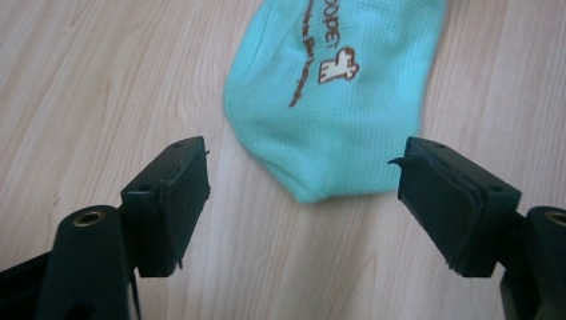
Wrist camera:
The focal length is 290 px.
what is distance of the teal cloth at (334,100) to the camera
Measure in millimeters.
Roughly 162 millimeters

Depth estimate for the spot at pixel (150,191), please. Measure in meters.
Roughly 0.069 meters

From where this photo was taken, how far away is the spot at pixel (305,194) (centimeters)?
Roughly 17.5 centimeters

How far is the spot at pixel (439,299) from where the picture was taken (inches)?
Roughly 6.4 inches

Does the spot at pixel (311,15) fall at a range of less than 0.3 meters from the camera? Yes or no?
Yes

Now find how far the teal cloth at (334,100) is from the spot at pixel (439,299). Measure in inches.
Roughly 5.0 inches

